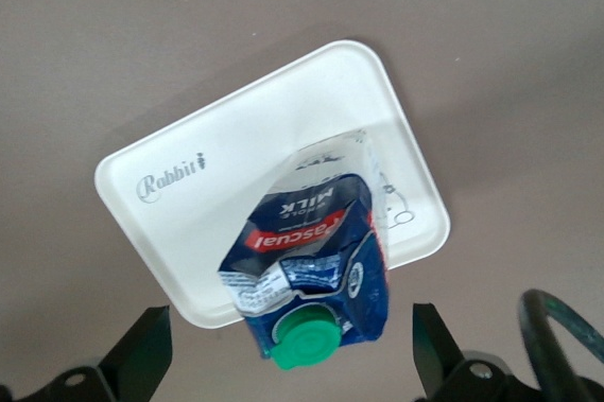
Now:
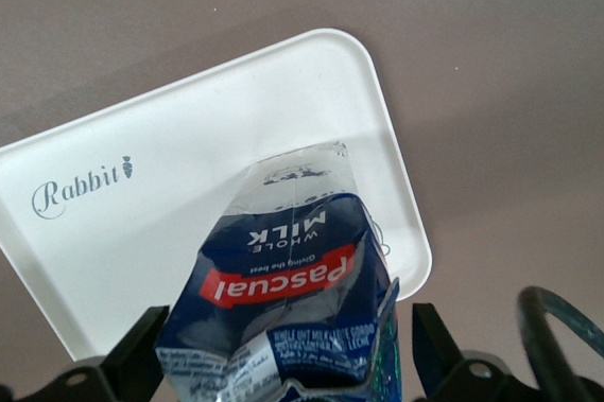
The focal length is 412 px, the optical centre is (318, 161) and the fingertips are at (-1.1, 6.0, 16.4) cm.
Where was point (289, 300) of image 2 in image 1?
[300, 246]
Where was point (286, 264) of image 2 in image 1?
[302, 225]
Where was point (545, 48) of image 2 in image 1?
[538, 34]
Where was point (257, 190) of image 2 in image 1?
[291, 174]
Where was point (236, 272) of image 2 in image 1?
[270, 231]
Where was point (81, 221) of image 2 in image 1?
[172, 203]
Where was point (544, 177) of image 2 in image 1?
[550, 146]
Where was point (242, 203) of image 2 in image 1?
[280, 184]
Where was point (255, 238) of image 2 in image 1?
[285, 208]
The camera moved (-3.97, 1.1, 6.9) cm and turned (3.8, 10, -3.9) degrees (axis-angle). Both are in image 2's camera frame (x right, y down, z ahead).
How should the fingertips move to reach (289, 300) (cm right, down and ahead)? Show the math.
In image 1: (300, 246)
Lens distortion: small
Without the rotation = (300, 246) rotated by (-3.8, -10, 3.9) degrees = (219, 273)
Shift in x = 219 - 289 = -70 px
Pixels from centre = 219 - 318 = -99 px
Depth = (focal length × move right - pixels from centre × move ahead) / shift = (412 × (-3.97) - (-99) × 6.9) / (-70) = (-1635.64 - (-683.1)) / (-70) = -952.54 / (-70) = 13.6 cm
Right of the camera = (x - centre x) × depth / focal length = (289 - 318) × 13.6 / 412 = -1.0 cm
Down from the camera = (y - centre y) × depth / focal length = (300 - 161) × 13.6 / 412 = 4.6 cm
From the fingertips = (right, down, depth) - fingertips = (-1.0, 4.6, 13.6) - (-1.1, 6.0, 16.4) = (0.1, -1.4, -2.8) cm
Between the fingers? maybe
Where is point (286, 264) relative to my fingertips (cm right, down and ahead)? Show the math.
In image 1: (302, 225)
Lens distortion: small
Without the rotation = (302, 225) rotated by (-3.8, -10, 3.9) degrees = (223, 251)
Shift in x = 223 - 286 = -63 px
Pixels from centre = 223 - 318 = -95 px
Depth = (focal length × move right - pixels from centre × move ahead) / shift = (412 × (-3.97) - (-95) × 6.9) / (-63) = (-1635.64 - (-655.5)) / (-63) = -980.14 / (-63) = 15.6 cm
Right of the camera = (x - centre x) × depth / focal length = (286 - 318) × 15.6 / 412 = -1.2 cm
Down from the camera = (y - centre y) × depth / focal length = (264 - 161) × 15.6 / 412 = 3.9 cm
From the fingertips = (right, down, depth) - fingertips = (-1.2, 3.9, 15.6) - (-1.1, 6.0, 16.4) = (-0.1, -2.1, -0.8) cm
Between the fingers? no
